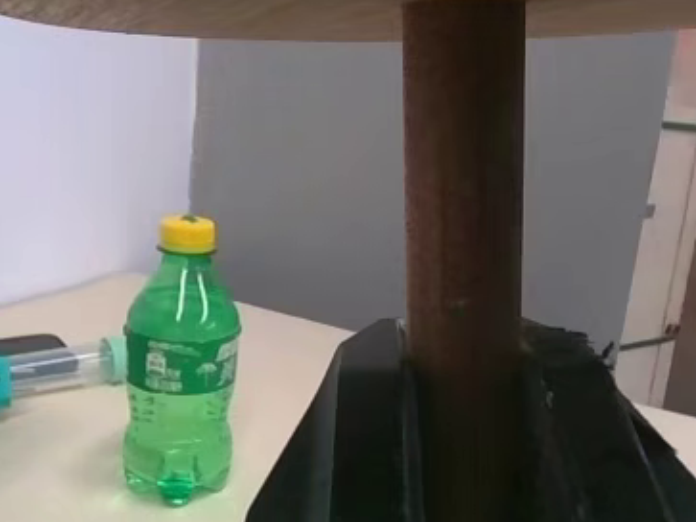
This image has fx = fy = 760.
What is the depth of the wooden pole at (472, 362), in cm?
8.1
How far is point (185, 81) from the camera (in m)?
0.896
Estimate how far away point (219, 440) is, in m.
0.437
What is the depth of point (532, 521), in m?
0.072
